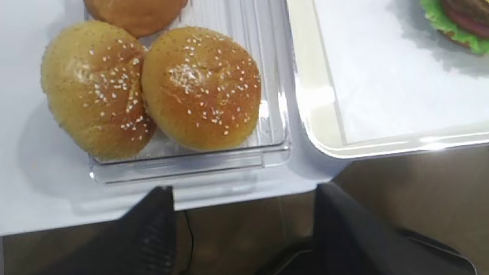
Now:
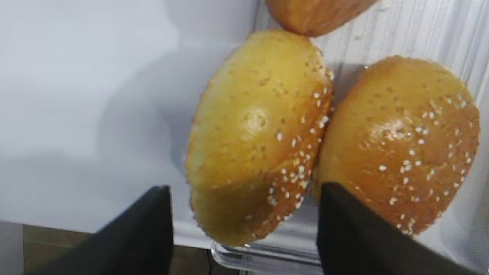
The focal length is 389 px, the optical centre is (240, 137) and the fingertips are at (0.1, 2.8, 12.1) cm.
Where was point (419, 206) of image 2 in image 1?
[212, 97]
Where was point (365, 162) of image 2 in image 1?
[161, 71]
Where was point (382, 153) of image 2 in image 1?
[168, 63]
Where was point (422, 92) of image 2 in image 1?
[187, 33]
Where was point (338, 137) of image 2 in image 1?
[145, 66]
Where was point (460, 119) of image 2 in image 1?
[220, 45]
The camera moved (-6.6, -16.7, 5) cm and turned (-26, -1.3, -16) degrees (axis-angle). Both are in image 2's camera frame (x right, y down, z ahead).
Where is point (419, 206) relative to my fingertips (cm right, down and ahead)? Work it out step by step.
Same point in image 1: (212, 97)
Lens distortion: small
With the camera's turn undone = (212, 97) rotated by (26, 1.3, 16) degrees = (259, -109)
Disparity in y = -109 - 206 = -315 px
Pixels from centre = -109 - 137 = -246 px
Depth = (focal length * move down - pixels from centre * move ahead) / disparity = (389 * (-16.7) - (-246) * 5) / (-315) = (-6496.3 - (-1230)) / (-315) = -5266.3 / (-315) = 16.7 cm
Right of the camera = (x - centre x) * depth / focal length = (419 - 240) * 16.7 / 389 = 7.7 cm
Down from the camera = (y - centre y) * depth / focal length = (206 - 137) * 16.7 / 389 = 3.0 cm
Offset = (right, down, depth) - fingertips = (7.7, 3.0, 16.7) - (0.1, 2.8, 12.1) = (7.6, 0.2, 4.6) cm
Between the fingers? no
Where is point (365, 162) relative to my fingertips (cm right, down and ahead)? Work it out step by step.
Same point in image 1: (161, 71)
Lens distortion: small
With the camera's turn undone = (161, 71) rotated by (26, 1.3, 16) degrees = (208, -163)
Disparity in y = -163 - 162 = -325 px
Pixels from centre = -163 - 137 = -300 px
Depth = (focal length * move down - pixels from centre * move ahead) / disparity = (389 * (-16.7) - (-300) * 5) / (-325) = (-6496.3 - (-1500)) / (-325) = -4996.3 / (-325) = 15.4 cm
Right of the camera = (x - centre x) * depth / focal length = (365 - 240) * 15.4 / 389 = 4.9 cm
Down from the camera = (y - centre y) * depth / focal length = (162 - 137) * 15.4 / 389 = 1.0 cm
Offset = (right, down, depth) - fingertips = (4.9, 1.0, 15.4) - (0.1, 2.8, 12.1) = (4.8, -1.8, 3.3) cm
Between the fingers? no
